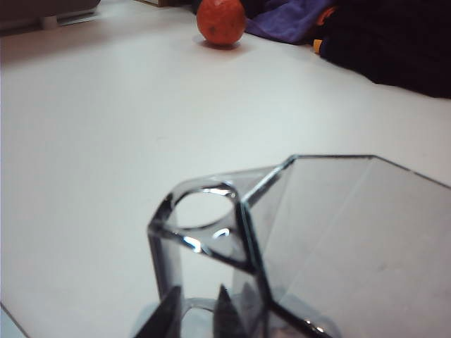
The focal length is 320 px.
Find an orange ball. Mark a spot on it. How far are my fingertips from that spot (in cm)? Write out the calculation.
Where the fingertips would meet: at (200, 298), depth ~ 9.5 cm
Orange ball: at (220, 22), depth ~ 48.5 cm
Forward = object depth - fingertip depth = 48.5 - 9.5 = 39.0 cm
Right of the fingertips ~ -0.7 cm
Down from the fingertips ~ -26.0 cm
Straight-line distance = sqrt(forward**2 + right**2 + down**2) = sqrt(39.0**2 + (-0.7)**2 + (-26.0)**2) = 46.9 cm
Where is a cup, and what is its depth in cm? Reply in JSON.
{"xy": [338, 240], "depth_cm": 22.3}
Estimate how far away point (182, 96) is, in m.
0.370
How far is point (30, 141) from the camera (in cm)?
27.2
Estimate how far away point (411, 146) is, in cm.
33.3
